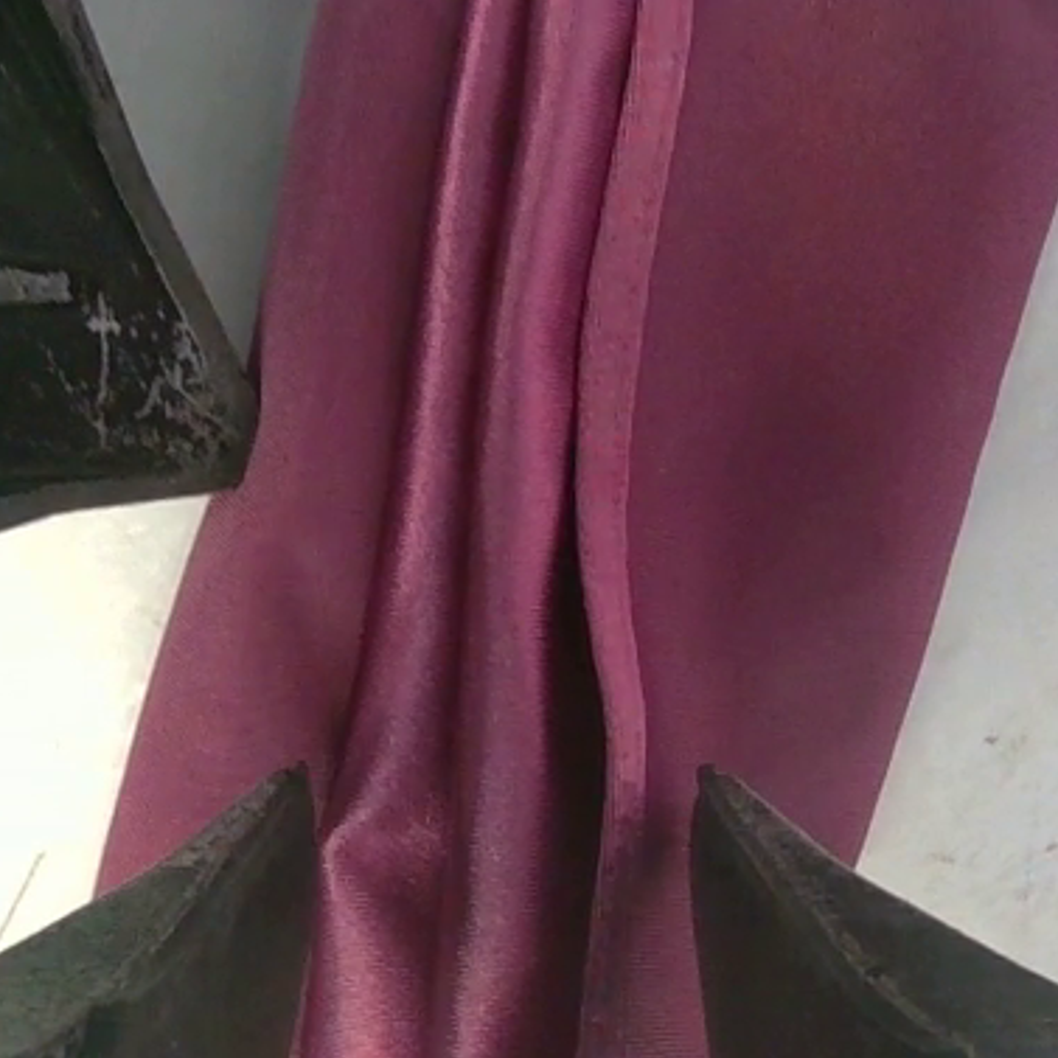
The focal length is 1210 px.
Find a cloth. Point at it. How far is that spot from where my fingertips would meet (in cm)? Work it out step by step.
Where the fingertips would meet: at (499, 797), depth ≈ 14.9 cm
Cloth: at (672, 203), depth ≈ 14.3 cm
Forward = object depth - fingertip depth = 14.3 - 14.9 = -0.6 cm
Right of the fingertips ≈ 2.0 cm
Down from the fingertips ≈ -7.1 cm
Straight-line distance = sqrt(forward^2 + right^2 + down^2) = sqrt((-0.6)^2 + 2.0^2 + (-7.1)^2) = 7.4 cm
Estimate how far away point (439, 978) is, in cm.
15.2
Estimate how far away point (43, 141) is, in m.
0.11
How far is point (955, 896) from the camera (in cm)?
18.9
